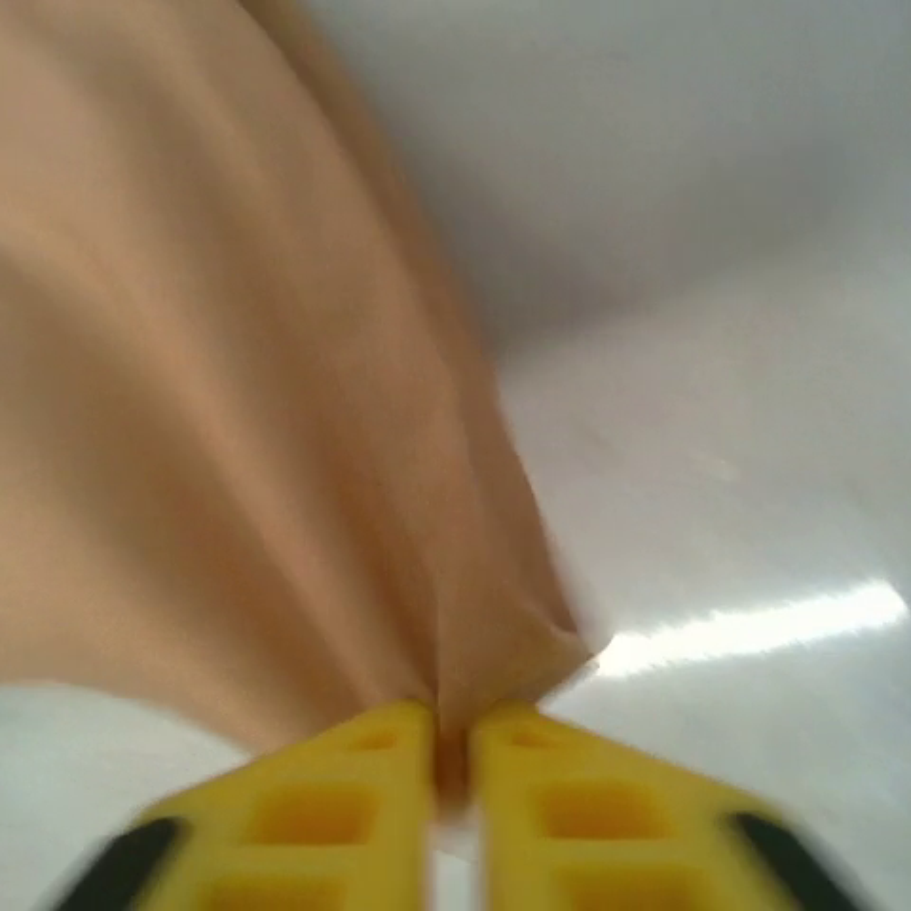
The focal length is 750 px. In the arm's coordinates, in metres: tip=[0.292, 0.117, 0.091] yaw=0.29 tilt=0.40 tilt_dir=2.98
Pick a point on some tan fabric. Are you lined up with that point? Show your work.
Tan fabric: pixel (175, 450)
Going straight down, the gripper lands at: (580, 517)
Error right in the picture ≈ -0.099 m
Error up in the picture ≈ 0.011 m
Picture right, in the arm's axes = (cos(yaw), sin(yaw)) = (cos(0.29), sin(0.29)) = (0.958, 0.286)
Picture up, in the arm's axes = (-sin(yaw), cos(yaw)) = (-0.286, 0.958)
Move = error right × picture right + error up × picture up = -0.099 × (0.958, 0.286) + 0.011 × (-0.286, 0.958) = (-0.098, -0.018) m
New position = tip + move = (0.292, 0.117) + (-0.098, -0.018) = (0.194, 0.099) m
Length of the move = √((-0.098)² + (-0.018)²) = 0.100 m
Lined up (within 0.02 m)? 0.100 ≥ 0.02, so no
